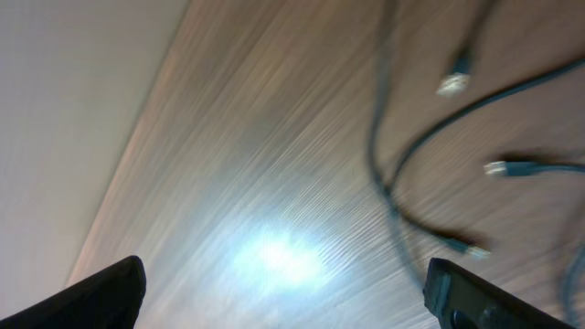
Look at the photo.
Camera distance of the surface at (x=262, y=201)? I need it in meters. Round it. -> approximately 0.37 meters
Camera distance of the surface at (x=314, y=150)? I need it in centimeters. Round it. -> approximately 32 centimeters
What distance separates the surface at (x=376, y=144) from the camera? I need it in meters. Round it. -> approximately 0.29 meters
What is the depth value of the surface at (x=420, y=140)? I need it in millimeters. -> approximately 263 millimeters
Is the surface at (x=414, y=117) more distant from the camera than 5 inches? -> yes
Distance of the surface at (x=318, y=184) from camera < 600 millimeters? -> yes
